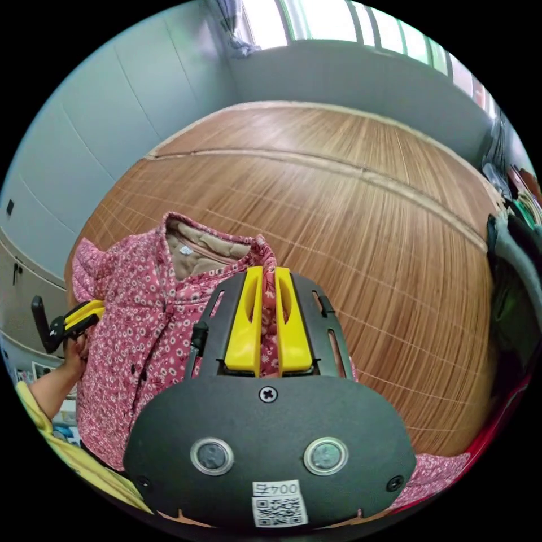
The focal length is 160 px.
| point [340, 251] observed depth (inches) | 7.6 |
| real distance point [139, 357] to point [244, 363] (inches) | 8.1 |
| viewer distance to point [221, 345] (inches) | 2.6 |
